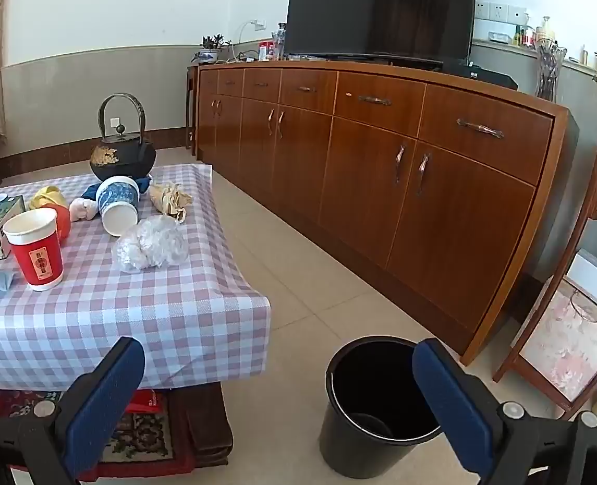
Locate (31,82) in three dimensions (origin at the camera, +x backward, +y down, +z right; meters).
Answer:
(-1.691, -1.351, -2.173)

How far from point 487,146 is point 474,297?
41.5cm

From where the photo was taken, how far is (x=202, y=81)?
2.093 m

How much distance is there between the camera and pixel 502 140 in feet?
2.129

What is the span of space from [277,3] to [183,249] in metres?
2.279

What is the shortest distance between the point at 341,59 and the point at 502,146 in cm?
103.1

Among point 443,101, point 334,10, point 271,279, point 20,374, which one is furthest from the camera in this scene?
point 334,10

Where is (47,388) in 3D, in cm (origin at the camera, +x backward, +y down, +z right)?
(-28.3, 18.8, -31.8)

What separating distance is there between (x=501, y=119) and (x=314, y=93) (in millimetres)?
748

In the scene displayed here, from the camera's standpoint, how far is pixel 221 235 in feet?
1.648

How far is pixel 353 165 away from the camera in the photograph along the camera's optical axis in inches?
43.38

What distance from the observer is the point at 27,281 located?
27.8cm

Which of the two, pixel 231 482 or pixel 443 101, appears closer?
pixel 231 482

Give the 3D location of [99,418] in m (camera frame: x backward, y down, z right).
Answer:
(-0.067, 0.050, -0.055)

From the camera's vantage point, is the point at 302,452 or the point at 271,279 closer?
the point at 302,452

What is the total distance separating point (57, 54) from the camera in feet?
5.672

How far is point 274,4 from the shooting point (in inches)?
73.87

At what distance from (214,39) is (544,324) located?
282.4cm

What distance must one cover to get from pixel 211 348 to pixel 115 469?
1.213 feet

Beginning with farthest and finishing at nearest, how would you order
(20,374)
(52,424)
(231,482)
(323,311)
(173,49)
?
(173,49), (323,311), (231,482), (20,374), (52,424)

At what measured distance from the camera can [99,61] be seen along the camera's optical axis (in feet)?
6.510

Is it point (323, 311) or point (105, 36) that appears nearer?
point (323, 311)

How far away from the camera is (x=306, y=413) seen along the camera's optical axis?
0.678 metres
